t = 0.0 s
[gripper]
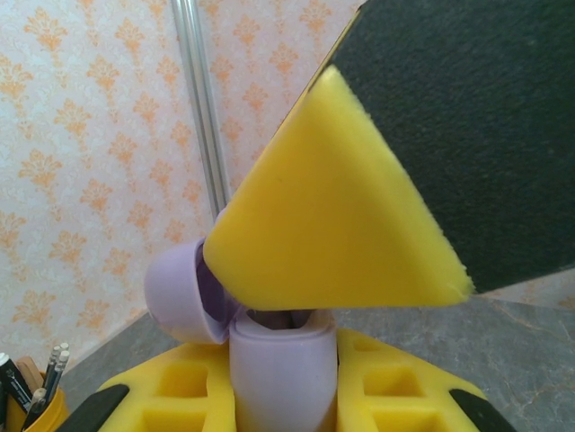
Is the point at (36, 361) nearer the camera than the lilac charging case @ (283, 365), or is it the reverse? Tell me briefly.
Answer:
The lilac charging case @ (283, 365), it seems.
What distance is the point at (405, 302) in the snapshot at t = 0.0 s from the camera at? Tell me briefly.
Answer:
Around 1.8 inches.
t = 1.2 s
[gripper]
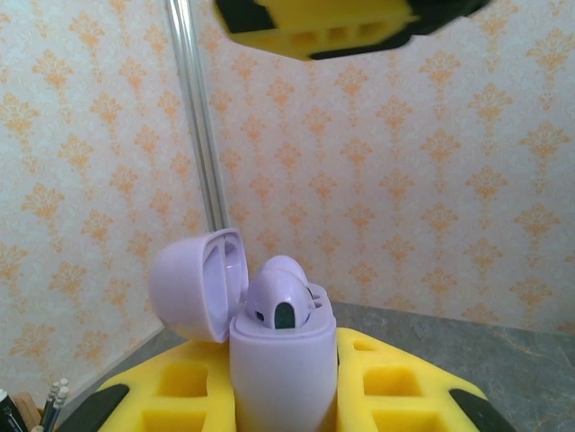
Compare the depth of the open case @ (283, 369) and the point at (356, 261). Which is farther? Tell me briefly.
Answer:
The point at (356, 261) is the more distant one.
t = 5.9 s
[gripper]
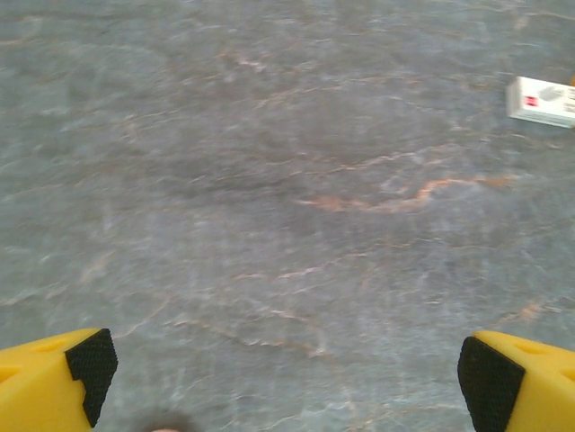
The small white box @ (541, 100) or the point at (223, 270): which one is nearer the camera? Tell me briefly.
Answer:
The point at (223, 270) is closest.
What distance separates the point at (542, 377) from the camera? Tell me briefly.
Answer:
Roughly 2.5 inches from the viewpoint.
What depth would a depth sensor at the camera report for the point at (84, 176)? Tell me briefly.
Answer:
Looks like 9.6 inches.
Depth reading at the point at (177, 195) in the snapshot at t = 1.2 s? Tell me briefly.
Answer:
Maybe 29.3 inches.
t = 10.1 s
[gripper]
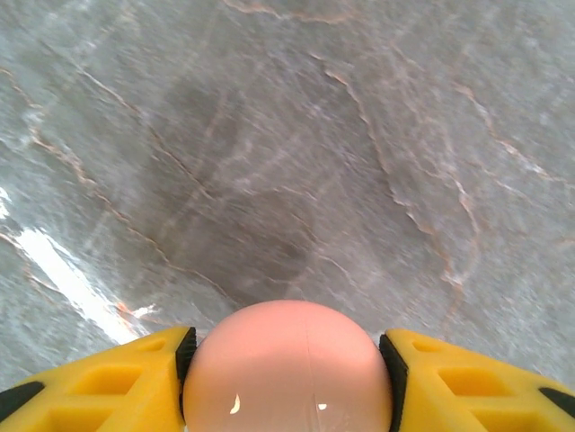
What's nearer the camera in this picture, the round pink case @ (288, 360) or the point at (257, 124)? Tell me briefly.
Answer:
The closer one is the round pink case @ (288, 360).
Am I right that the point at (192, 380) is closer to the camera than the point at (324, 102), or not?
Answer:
yep
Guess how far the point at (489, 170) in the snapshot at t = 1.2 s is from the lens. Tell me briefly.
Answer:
Somewhere near 21.9 inches.
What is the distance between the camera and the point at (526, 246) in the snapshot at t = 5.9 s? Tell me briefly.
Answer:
Roughly 10.5 inches from the viewpoint.
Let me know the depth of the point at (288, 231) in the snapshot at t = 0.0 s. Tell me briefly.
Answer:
The point at (288, 231) in the snapshot at t = 0.0 s sits about 2.1 inches away.
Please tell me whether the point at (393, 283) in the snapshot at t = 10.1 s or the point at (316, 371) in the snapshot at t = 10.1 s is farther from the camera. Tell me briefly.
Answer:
I'd go with the point at (393, 283) in the snapshot at t = 10.1 s.
